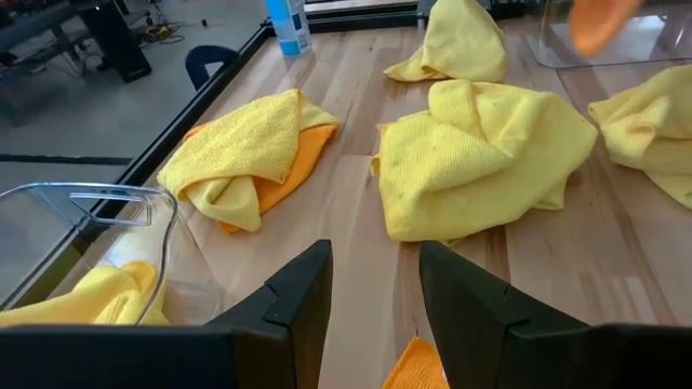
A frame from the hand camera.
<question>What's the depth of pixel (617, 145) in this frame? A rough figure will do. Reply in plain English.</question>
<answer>In this image, the depth of pixel (617, 145) is roughly 28 cm.</answer>
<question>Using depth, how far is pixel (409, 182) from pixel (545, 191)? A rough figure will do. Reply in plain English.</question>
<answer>Measured point to point, pixel (409, 182) and pixel (545, 191) are 11 cm apart.</answer>
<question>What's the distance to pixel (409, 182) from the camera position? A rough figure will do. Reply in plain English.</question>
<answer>Measured from the camera, pixel (409, 182) is 29 cm away.</answer>
